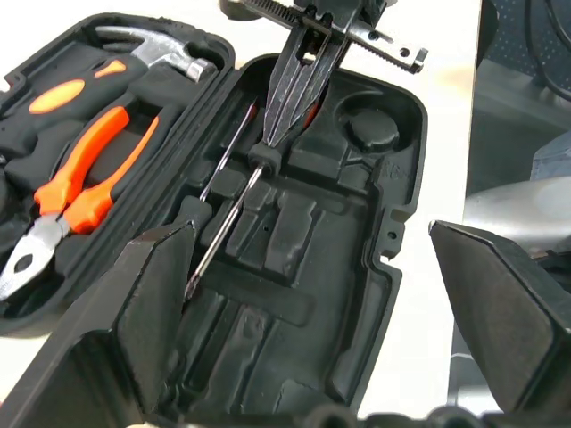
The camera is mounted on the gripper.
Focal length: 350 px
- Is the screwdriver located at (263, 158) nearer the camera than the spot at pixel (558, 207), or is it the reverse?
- The screwdriver located at (263, 158)
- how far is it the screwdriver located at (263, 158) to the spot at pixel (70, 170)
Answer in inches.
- ~5 in
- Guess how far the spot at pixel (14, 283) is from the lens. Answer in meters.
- ~0.18 m
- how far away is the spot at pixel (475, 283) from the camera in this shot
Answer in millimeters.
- ~81 mm
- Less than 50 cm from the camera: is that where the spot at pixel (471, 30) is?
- Yep
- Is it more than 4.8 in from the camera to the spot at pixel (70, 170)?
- Yep
